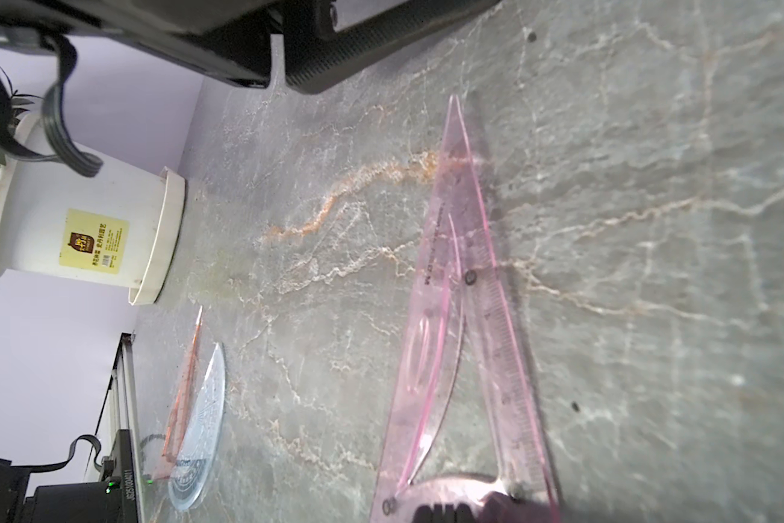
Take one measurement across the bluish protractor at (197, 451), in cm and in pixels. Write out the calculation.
Actual span ≈ 9.7 cm
Edge pixels: (178, 510), (225, 367)
Span in the image = √((225 − 178)² + (510 − 367)²) = 151 px
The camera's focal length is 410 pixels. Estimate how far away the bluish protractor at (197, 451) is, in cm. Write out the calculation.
Distance = focal length × actual span / span in the image = 410 × 9.7 / 151 = 26.3 cm
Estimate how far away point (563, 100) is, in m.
0.106
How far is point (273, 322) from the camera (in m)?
0.214
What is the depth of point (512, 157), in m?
0.116
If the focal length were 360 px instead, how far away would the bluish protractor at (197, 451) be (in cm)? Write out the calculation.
Distance = focal length × actual span / span in the image = 360 × 9.7 / 151 = 23.1 cm
